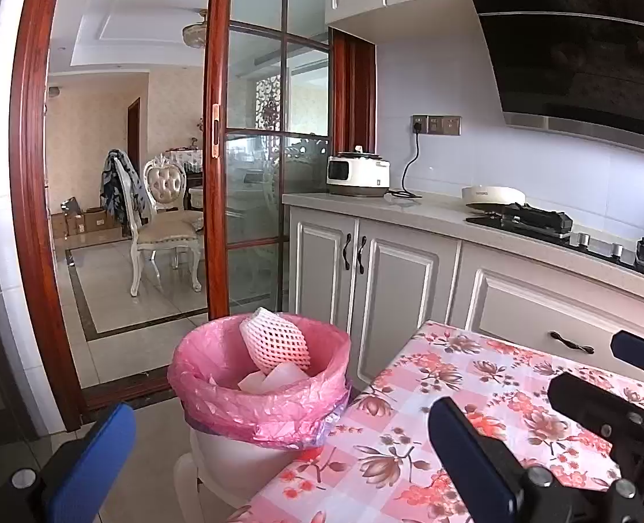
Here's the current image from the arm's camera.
How far away from the viewer does the pink floral cloth at pixel (399, 501) sit (m)? approximately 0.30 m
Nearer to camera: the pink liner, or pixel (224, 75)? the pink liner
Does this frame include the chair? True or false? true
So which is further, pixel (339, 306) or pixel (289, 287)? pixel (289, 287)
Tell me: pixel (493, 332) or pixel (319, 118), which is nearer the camera? pixel (493, 332)
